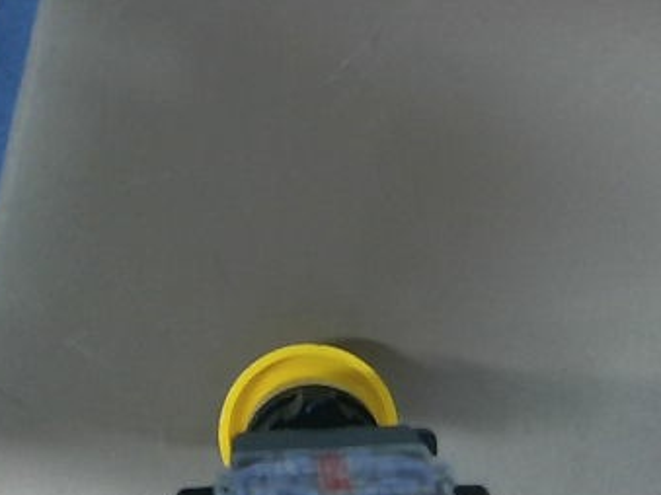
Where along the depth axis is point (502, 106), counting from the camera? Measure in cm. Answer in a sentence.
It's about 20.8 cm away.
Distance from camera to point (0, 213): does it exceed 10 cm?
yes
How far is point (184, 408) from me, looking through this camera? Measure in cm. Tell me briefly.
Roughly 20.9 cm from the viewpoint.
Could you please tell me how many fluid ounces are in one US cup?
8 US fluid ounces
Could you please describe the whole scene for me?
A plain greyish surface fills most of the view, with a strip of blue at the upper left. Near the bottom, a round yellow object with a dark middle sits beside a shadow, partly hidden by what looks like the gripper. The gripper part is dark, with a blurry bluish area and a red mark.
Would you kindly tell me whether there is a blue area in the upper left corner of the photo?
Yes, a strip of blue is visible in the upper left corner.
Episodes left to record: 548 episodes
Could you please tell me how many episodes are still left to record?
There are 548 episodes left to record.
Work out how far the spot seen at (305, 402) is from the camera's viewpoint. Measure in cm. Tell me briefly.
About 18.5 cm from the camera.
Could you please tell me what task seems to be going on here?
Possibly grasping or placing a round object
